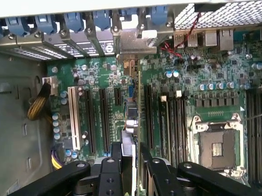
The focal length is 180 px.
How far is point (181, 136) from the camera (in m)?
0.25
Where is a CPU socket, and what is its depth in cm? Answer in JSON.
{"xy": [216, 147], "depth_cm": 25.4}
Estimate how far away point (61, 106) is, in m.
0.25
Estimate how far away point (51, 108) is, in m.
0.25
